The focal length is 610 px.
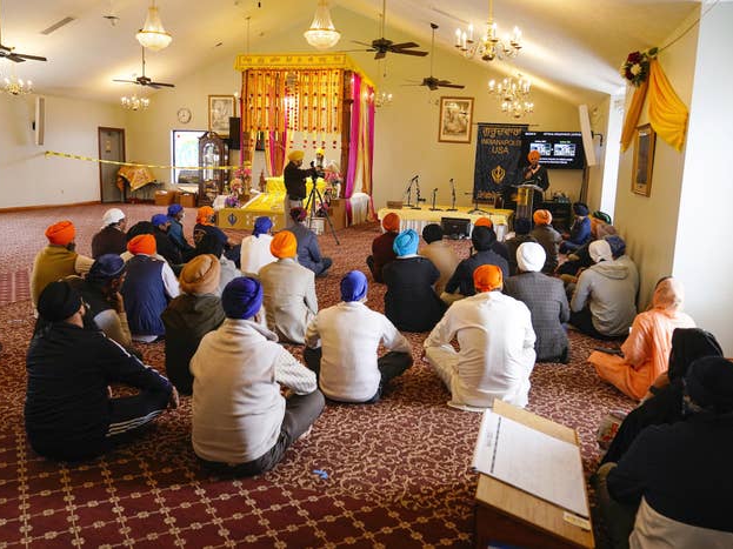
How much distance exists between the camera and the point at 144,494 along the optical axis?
2.65 m

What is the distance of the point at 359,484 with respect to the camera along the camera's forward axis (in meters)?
2.77

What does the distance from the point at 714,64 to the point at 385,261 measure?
358 cm

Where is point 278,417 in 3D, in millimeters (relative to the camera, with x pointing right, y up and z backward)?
(-406, -661, -2821)

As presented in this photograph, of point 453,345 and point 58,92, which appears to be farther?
point 58,92

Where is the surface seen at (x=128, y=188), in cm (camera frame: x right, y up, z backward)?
(-665, 241, -1726)

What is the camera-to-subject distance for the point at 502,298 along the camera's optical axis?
347 centimetres

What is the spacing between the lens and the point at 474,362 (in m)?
3.45

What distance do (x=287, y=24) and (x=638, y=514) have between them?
1537 cm

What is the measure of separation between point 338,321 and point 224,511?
1.23 m

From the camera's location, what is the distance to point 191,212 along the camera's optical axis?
1519 centimetres

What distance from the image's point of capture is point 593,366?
437 centimetres

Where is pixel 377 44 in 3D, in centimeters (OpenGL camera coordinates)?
(13, 275, -729)

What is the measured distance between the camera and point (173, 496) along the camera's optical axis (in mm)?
2638

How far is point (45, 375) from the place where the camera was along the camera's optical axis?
2717mm

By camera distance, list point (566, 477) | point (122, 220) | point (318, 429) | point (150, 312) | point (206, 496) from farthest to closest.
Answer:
point (122, 220) > point (150, 312) > point (318, 429) > point (206, 496) > point (566, 477)

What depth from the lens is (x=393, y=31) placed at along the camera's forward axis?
48.5 feet

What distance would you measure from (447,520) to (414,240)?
2.89 metres

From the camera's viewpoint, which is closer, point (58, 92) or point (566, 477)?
point (566, 477)

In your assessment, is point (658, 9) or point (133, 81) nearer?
point (658, 9)

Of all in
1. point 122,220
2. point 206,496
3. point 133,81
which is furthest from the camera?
point 133,81

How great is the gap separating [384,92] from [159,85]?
531 centimetres

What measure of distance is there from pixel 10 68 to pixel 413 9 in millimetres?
8190
